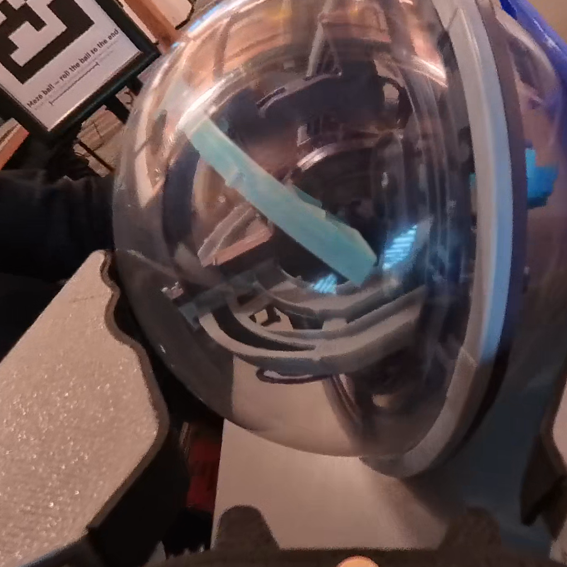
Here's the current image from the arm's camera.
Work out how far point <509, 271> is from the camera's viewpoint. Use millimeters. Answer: 77 mm.
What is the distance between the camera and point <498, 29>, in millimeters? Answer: 82 mm.
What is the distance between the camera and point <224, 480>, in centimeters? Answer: 23.9 cm.
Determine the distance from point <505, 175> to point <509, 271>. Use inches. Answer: 0.7 in.
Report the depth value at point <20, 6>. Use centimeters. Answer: 76.0 cm.
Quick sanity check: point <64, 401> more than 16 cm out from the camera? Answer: No.
